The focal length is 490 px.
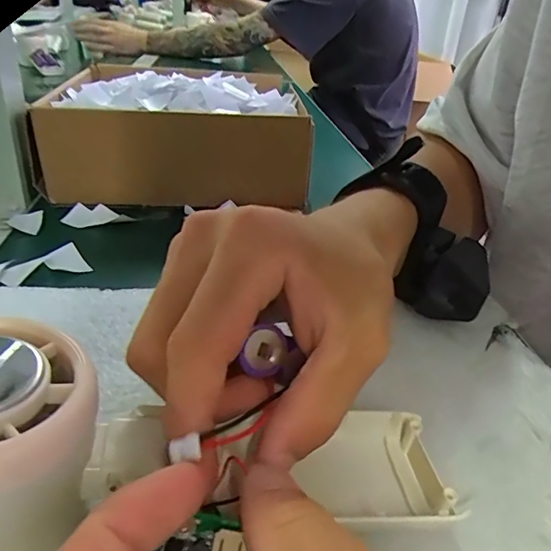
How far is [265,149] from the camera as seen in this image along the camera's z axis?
372 millimetres

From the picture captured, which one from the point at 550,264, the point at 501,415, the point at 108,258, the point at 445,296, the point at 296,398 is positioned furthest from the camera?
the point at 108,258

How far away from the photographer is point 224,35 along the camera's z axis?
1.15m

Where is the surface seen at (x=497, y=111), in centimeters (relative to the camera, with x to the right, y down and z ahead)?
(12.7, -9.3, 28.2)

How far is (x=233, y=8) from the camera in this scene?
2.16 metres

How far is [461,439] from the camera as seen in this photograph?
7.48 inches

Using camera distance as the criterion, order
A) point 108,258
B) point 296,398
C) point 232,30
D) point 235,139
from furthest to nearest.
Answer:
1. point 232,30
2. point 235,139
3. point 108,258
4. point 296,398

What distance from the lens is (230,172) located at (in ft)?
1.26

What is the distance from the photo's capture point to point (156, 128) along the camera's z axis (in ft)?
1.15

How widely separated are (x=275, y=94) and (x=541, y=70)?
0.23 meters

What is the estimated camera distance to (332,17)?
47.67 inches

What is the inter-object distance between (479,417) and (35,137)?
0.33 metres

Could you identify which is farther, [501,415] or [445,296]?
[445,296]

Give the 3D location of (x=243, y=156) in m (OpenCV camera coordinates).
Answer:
(-0.024, -0.090, 0.374)

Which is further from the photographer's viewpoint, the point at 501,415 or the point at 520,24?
the point at 520,24

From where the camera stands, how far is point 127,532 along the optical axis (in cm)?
10.0

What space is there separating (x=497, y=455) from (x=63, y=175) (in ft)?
1.13

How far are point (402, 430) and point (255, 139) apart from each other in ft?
0.82

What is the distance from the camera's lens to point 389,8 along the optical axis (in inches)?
46.26

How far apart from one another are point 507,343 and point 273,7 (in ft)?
3.34

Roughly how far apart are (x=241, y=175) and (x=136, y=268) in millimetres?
124

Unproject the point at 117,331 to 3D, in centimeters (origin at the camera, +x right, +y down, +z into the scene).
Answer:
(-7.4, 2.6, 23.2)
